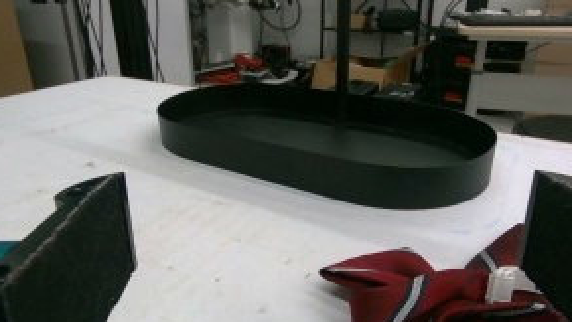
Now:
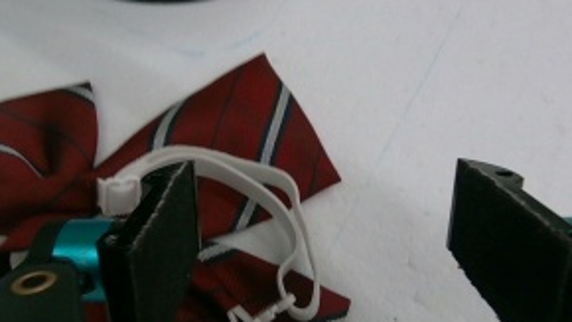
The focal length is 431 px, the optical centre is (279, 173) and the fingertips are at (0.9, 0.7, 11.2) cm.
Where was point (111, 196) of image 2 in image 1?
[500, 284]
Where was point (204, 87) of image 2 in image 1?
[493, 241]
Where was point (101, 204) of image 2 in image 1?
[487, 294]
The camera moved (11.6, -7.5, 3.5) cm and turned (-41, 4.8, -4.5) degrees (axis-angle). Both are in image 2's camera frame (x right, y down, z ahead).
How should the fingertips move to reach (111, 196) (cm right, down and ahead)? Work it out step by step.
Same point in image 1: (500, 284)
Lens distortion: small
Without the rotation = (500, 284) rotated by (41, -4.8, 4.5) degrees = (471, -23)
Shift in x = 471 - 111 = 360 px
Pixels from centre = 471 - 279 = 192 px
Depth = (focal length * move right - pixels from centre * move ahead) / shift = (431 * 11.6 - 192 * 3.5) / 360 = (4999.6 - 672) / 360 = 4327.6 / 360 = 12.0 cm
Right of the camera = (x - centre x) * depth / focal length = (111 - 279) * 12.0 / 431 = -4.7 cm
Down from the camera = (y - centre y) * depth / focal length = (196 - 173) * 12.0 / 431 = 0.6 cm
Offset = (right, down, depth) - fingertips = (-4.7, 0.6, 12.0) - (0.9, 0.7, 11.2) = (-5.6, -0.1, 0.8) cm
If I closed now, would that point be between the fingertips? no
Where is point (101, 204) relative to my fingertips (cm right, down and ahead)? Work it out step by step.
Same point in image 1: (487, 294)
Lens distortion: small
Without the rotation = (487, 294) rotated by (41, -4.8, 4.5) degrees = (455, -13)
Shift in x = 455 - 101 = 354 px
Pixels from centre = 455 - 279 = 176 px
Depth = (focal length * move right - pixels from centre * move ahead) / shift = (431 * 11.6 - 176 * 3.5) / 354 = (4999.6 - 616) / 354 = 4383.6 / 354 = 12.4 cm
Right of the camera = (x - centre x) * depth / focal length = (101 - 279) * 12.4 / 431 = -5.1 cm
Down from the camera = (y - centre y) * depth / focal length = (204 - 173) * 12.4 / 431 = 0.9 cm
Offset = (right, down, depth) - fingertips = (-5.1, 0.9, 12.4) - (0.9, 0.7, 11.2) = (-6.0, 0.2, 1.2) cm
If I closed now, would that point be between the fingertips? no
